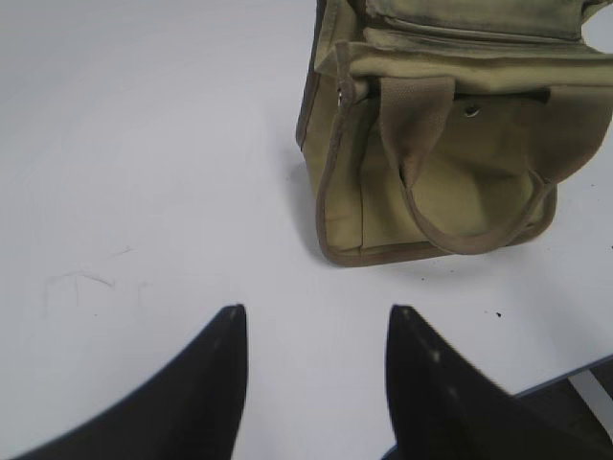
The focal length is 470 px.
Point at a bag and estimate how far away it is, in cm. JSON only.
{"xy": [431, 183], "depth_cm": 39.2}
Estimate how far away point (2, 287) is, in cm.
40.3
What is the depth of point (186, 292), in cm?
40.2
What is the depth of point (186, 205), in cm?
46.9
